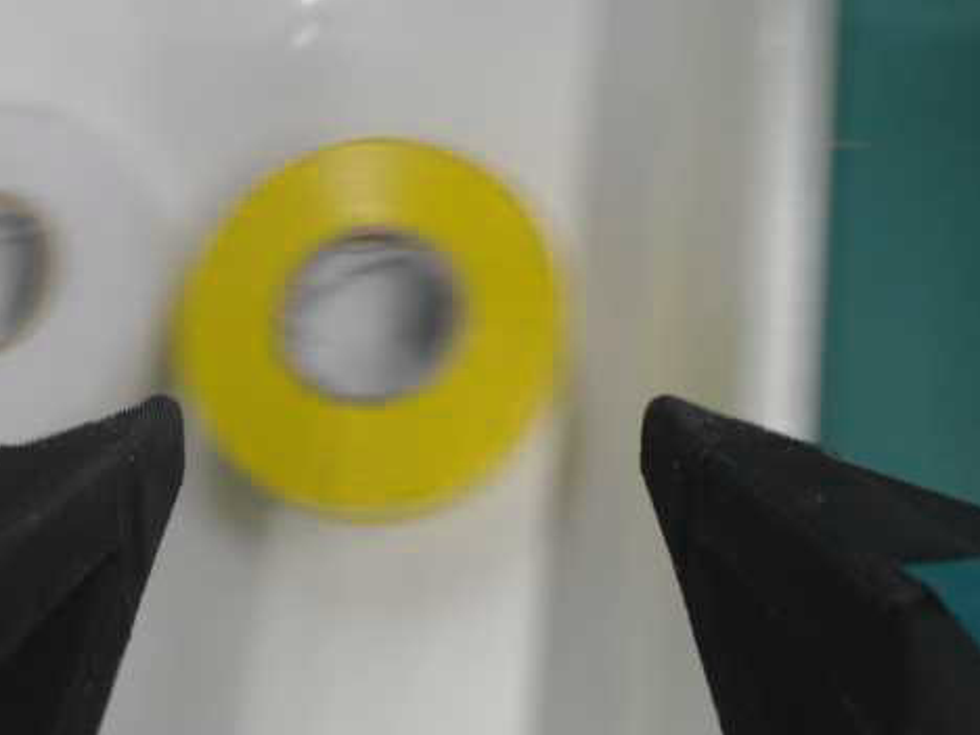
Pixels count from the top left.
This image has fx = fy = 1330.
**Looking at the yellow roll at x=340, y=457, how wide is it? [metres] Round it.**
0.07 m

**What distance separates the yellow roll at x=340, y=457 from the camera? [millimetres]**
247 mm

